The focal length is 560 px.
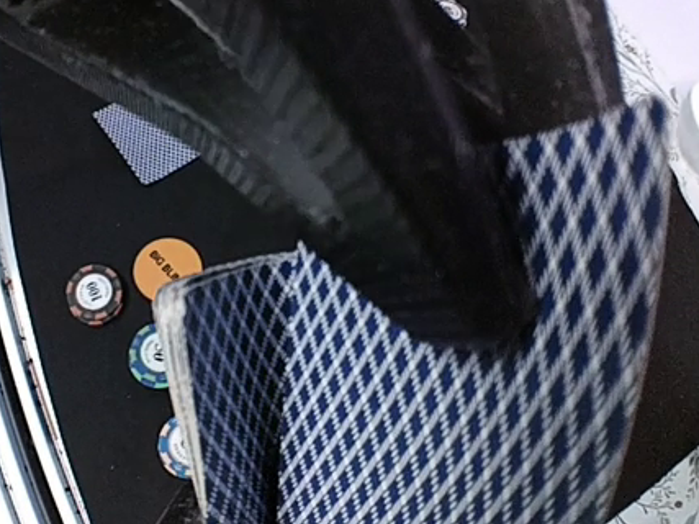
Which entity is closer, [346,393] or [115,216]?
[346,393]

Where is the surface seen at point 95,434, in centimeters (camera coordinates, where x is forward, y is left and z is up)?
(32.5, 16.2, -11.5)

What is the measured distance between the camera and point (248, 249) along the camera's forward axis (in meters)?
0.395

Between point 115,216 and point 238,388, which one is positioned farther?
point 115,216

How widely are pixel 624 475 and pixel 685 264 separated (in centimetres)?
21.3

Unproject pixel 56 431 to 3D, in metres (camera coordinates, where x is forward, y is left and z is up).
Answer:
(0.320, 0.189, -0.115)

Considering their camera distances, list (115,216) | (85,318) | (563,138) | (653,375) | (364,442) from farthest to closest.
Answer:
1. (653,375)
2. (115,216)
3. (85,318)
4. (364,442)
5. (563,138)

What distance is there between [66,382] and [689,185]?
60.5 cm

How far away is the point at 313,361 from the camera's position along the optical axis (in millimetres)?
70

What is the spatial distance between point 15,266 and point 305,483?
1.197 ft

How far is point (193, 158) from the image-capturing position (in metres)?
0.407

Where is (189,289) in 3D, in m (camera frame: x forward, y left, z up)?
(0.065, 0.019, -0.003)

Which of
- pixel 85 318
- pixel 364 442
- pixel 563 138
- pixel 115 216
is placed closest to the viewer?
pixel 563 138

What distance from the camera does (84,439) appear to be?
1.055ft

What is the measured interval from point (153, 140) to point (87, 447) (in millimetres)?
234

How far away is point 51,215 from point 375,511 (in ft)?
1.254

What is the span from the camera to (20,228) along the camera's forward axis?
0.360 m

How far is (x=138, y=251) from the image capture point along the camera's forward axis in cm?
37.4

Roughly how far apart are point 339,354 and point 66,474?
0.333 m

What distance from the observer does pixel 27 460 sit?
310 millimetres

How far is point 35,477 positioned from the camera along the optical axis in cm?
30.8

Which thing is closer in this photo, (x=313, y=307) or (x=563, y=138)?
(x=563, y=138)

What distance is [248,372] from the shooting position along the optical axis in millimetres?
70
